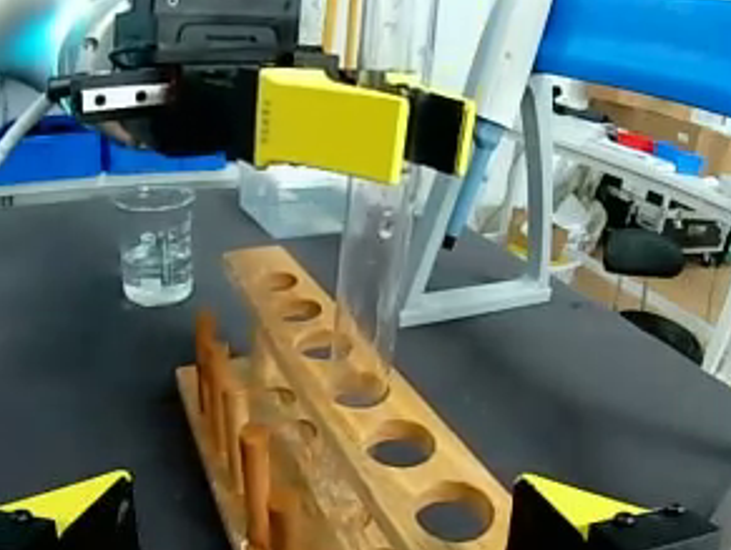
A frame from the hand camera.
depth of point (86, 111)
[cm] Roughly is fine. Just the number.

15

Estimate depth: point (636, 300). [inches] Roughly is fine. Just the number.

94

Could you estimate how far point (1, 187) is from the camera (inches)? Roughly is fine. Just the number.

56

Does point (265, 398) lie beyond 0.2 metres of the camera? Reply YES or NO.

YES.

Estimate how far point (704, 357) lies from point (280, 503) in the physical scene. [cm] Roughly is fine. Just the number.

181

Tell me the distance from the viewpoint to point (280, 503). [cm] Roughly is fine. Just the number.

15

